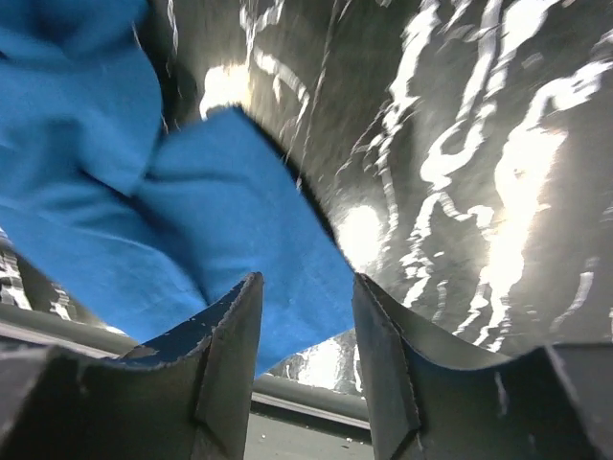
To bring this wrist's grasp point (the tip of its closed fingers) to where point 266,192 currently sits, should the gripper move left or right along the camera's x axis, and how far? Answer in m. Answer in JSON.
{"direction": "left", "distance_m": 0.024}

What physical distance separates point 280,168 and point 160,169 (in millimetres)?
75

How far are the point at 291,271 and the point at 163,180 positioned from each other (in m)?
0.096

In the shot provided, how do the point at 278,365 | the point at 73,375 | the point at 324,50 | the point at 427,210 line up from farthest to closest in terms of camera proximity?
the point at 278,365
the point at 427,210
the point at 324,50
the point at 73,375

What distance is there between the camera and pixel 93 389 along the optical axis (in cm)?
4.1

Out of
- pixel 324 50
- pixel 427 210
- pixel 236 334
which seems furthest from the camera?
pixel 427 210

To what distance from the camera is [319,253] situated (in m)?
0.226

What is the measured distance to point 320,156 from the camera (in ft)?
0.700

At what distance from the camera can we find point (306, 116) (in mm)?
206

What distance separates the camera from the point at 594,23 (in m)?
0.172

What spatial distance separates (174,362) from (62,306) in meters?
0.278

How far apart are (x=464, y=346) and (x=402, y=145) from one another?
14.7 centimetres

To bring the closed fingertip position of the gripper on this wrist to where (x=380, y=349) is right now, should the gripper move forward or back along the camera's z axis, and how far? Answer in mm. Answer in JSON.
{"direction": "back", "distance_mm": 54}

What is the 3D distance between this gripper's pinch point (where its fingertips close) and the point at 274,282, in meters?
0.097

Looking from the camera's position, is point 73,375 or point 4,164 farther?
point 4,164

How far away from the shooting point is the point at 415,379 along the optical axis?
0.064 m

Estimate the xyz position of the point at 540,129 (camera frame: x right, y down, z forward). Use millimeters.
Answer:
(119, -54, 192)

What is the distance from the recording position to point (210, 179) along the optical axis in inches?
8.79

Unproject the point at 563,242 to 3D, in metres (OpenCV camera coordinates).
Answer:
(0.145, 0.005, 0.212)

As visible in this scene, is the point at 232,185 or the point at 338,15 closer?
the point at 338,15

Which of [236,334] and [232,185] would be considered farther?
[232,185]

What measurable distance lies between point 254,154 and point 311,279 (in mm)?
84

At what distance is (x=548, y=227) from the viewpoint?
0.690 feet

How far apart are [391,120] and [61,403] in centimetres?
19.4

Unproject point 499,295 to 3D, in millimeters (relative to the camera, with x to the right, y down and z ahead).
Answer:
(117, 38, 230)

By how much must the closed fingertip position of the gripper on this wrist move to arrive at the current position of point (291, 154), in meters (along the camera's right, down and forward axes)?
(-0.009, -0.065, 0.066)

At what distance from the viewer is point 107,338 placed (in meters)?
0.297
